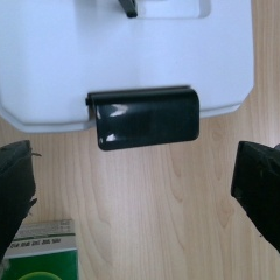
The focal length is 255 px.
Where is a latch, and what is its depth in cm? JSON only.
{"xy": [146, 117], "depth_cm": 15.2}
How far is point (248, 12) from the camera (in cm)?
17.4
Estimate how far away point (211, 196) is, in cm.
33.6
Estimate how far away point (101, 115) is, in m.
0.147
